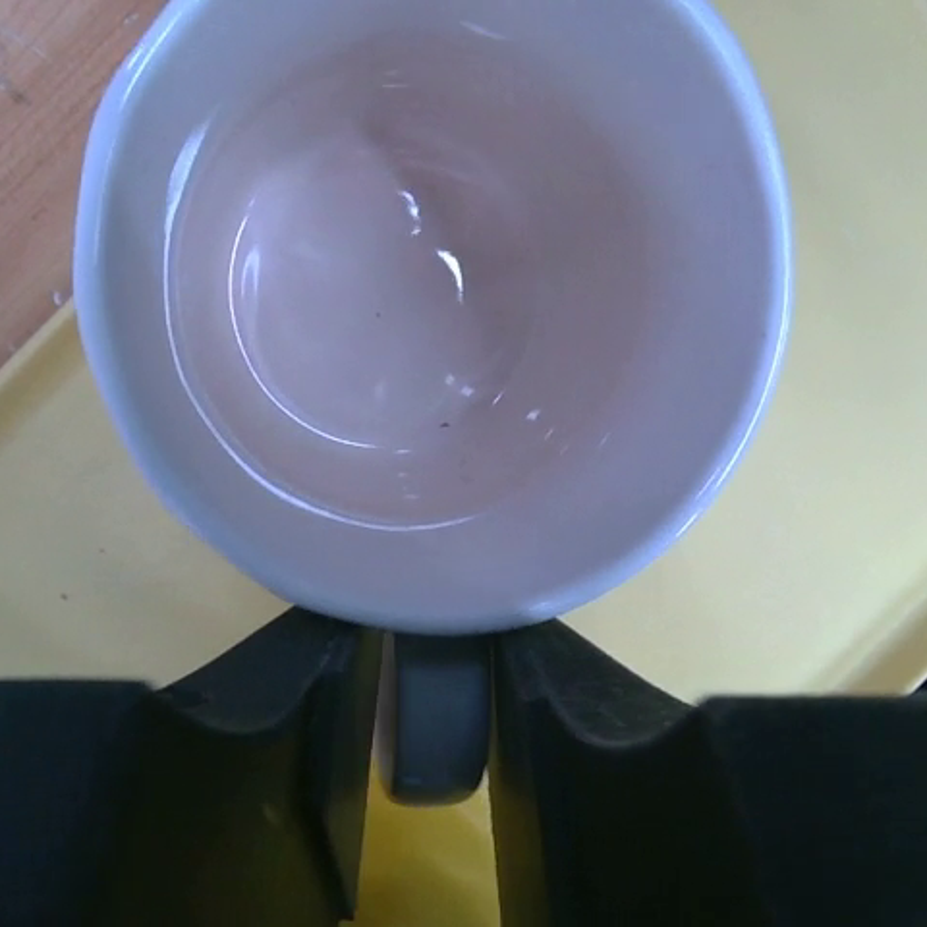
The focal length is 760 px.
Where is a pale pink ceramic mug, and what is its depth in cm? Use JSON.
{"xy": [431, 271], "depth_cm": 13.6}
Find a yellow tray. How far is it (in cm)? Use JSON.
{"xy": [873, 526], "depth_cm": 20.6}
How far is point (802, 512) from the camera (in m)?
0.202
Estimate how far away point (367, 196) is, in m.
0.129
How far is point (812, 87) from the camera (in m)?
0.180
